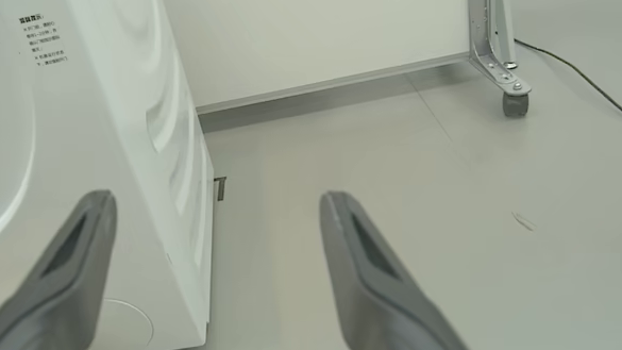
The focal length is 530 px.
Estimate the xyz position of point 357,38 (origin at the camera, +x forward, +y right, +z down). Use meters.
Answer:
(1.107, 0.086, -0.271)

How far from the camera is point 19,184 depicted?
1.617ft

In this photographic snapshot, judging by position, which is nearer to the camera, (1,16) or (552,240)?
(1,16)

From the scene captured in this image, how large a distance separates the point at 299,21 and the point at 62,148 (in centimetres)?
68.5

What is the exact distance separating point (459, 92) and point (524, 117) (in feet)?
0.539

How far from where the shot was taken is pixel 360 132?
1.123 metres

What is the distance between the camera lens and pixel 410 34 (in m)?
1.123

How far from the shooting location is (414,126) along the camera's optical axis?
1.114 m

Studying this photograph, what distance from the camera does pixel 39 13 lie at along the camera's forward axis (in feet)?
1.333

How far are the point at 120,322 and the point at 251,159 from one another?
21.39 inches

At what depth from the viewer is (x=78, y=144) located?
472 mm

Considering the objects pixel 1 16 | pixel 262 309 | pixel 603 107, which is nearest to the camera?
pixel 1 16

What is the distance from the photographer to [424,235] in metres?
0.828

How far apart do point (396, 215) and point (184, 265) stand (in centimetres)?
38.9

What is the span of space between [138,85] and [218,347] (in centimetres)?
35.2

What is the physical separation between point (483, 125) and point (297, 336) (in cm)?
59.3

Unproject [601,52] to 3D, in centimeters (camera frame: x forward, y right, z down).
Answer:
(124.9, 59.3, -25.4)

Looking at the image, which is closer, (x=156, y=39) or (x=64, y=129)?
(x=64, y=129)

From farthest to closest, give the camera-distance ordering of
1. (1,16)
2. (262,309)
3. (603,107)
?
(603,107) > (262,309) > (1,16)

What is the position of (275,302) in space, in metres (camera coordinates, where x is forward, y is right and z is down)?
(0.737, -0.049, 0.177)

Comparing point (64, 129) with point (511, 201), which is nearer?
point (64, 129)

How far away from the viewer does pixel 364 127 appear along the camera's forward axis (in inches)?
44.71

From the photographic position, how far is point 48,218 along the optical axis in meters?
0.506
